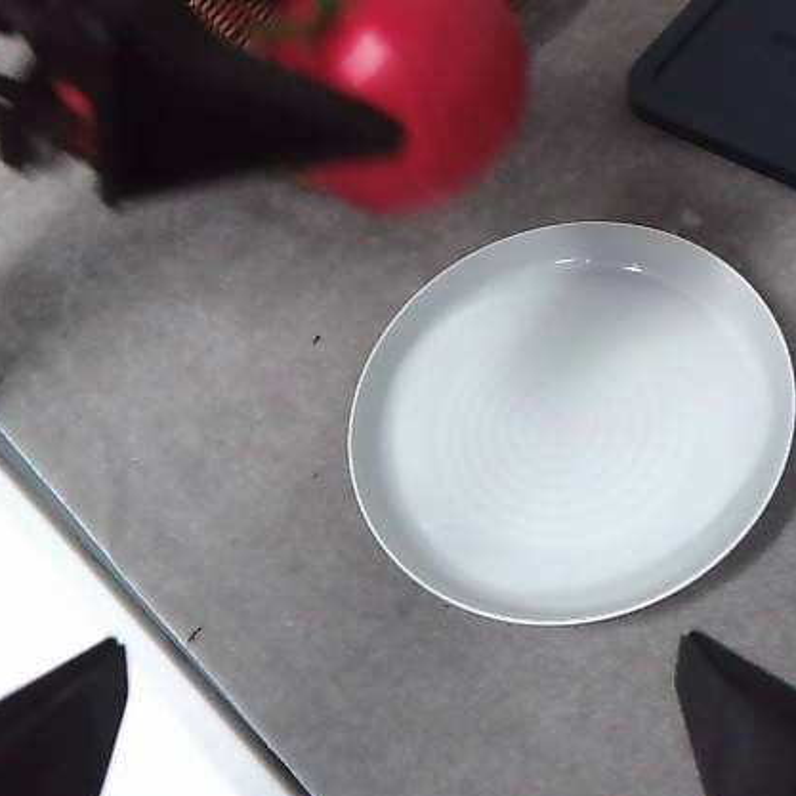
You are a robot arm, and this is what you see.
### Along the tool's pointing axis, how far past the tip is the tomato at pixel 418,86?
0.152 m

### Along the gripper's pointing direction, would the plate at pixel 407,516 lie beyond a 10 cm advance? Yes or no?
Yes

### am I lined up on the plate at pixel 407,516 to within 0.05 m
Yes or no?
No

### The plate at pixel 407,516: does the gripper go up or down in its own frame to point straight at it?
Down

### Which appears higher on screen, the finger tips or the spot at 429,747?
The finger tips

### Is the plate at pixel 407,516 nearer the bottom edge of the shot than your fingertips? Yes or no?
No

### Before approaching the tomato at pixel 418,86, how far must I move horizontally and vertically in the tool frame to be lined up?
Right 0.004 m, up 0.081 m

